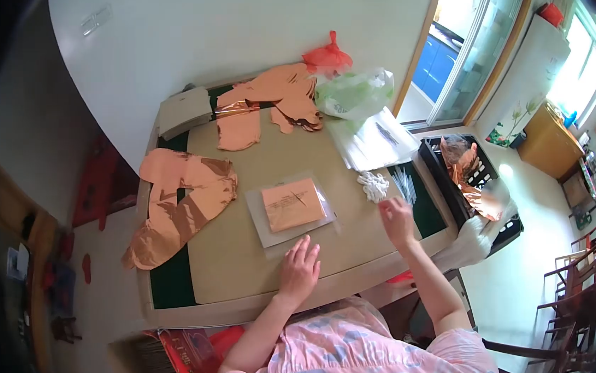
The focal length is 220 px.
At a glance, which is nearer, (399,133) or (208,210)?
(208,210)

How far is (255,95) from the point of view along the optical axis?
2.584 feet

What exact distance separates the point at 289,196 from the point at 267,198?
0.188 feet

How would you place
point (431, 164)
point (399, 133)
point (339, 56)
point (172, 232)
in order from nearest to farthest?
point (172, 232) → point (431, 164) → point (399, 133) → point (339, 56)

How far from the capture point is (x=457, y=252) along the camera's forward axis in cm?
51.2

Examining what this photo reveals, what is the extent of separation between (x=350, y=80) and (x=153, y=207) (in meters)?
0.73

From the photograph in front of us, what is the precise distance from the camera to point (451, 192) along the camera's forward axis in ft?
1.78

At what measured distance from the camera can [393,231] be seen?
1.430 feet

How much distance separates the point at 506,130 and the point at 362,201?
8.480 feet

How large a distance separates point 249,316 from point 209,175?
1.270 ft

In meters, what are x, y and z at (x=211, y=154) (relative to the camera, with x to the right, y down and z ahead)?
(-0.270, -0.100, 0.632)

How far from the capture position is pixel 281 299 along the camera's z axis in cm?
38.7

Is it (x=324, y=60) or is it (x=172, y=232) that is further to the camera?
(x=324, y=60)

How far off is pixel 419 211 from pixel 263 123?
56.4 centimetres

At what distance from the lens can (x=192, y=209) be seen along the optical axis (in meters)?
0.53

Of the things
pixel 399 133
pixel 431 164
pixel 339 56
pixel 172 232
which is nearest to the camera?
pixel 172 232

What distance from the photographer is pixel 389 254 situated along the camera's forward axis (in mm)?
471

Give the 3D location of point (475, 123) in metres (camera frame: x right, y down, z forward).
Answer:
(2.161, -0.796, 1.925)

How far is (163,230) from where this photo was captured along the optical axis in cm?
49.9

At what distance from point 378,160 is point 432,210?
0.22 m

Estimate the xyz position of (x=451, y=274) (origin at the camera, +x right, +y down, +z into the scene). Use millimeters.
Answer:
(690, 398, 741)

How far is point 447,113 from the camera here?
1810 millimetres
